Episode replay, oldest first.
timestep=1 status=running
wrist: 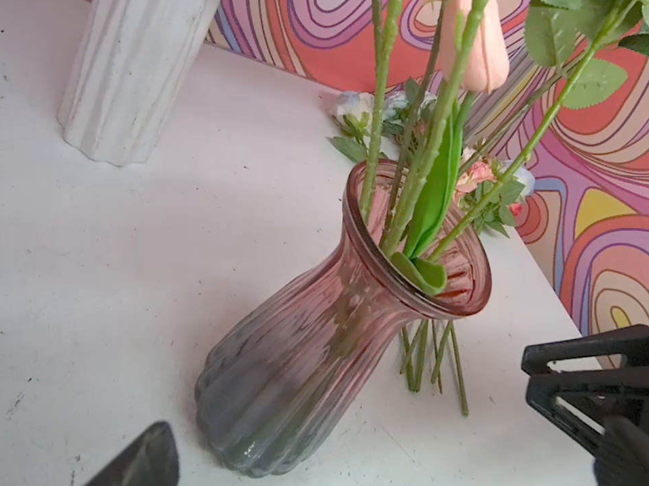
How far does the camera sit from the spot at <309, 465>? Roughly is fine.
~38 cm
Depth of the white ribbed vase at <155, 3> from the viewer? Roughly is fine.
~33 cm
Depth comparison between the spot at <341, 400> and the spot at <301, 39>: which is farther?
the spot at <301, 39>
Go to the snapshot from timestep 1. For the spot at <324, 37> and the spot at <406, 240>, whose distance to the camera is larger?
the spot at <324, 37>
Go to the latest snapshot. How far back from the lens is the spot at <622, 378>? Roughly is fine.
~23 cm
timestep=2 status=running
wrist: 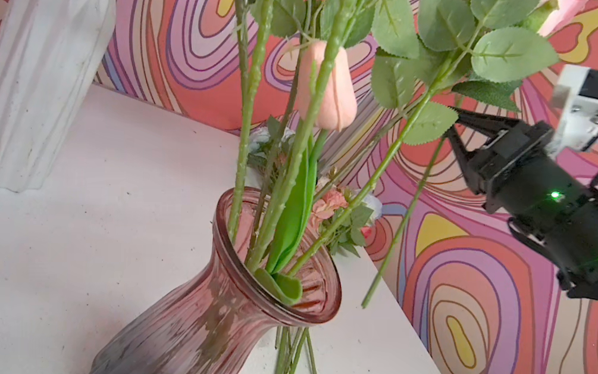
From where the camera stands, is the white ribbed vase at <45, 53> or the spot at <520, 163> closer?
the white ribbed vase at <45, 53>
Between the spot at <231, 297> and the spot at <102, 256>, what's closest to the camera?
the spot at <231, 297>
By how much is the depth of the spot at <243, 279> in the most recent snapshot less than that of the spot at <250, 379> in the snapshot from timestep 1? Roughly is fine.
9 cm
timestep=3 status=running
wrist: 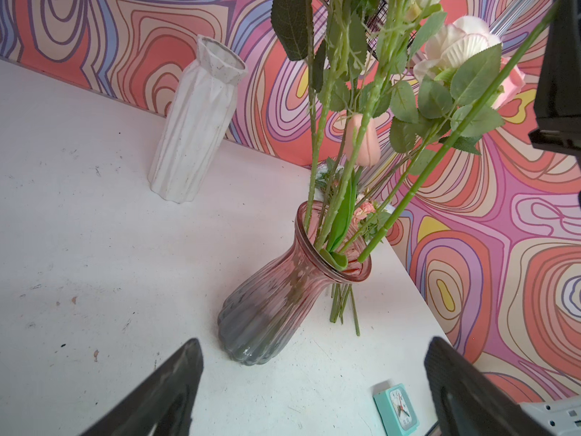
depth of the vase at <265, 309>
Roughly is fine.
~29 cm
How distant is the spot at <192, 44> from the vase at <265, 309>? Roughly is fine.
~54 cm
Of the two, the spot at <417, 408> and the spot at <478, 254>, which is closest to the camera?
the spot at <417, 408>
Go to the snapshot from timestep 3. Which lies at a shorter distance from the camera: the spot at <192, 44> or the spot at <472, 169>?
the spot at <192, 44>
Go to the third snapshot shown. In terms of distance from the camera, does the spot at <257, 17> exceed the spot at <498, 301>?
no
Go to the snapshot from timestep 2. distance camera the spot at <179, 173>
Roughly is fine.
~61 cm
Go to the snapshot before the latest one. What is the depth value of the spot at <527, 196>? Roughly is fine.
~38 cm
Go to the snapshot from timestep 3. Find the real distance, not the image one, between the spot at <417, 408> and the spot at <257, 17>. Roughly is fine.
~82 cm
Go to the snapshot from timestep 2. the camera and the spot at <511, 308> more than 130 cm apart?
no
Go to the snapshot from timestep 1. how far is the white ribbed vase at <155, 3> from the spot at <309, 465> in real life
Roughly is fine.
~34 cm
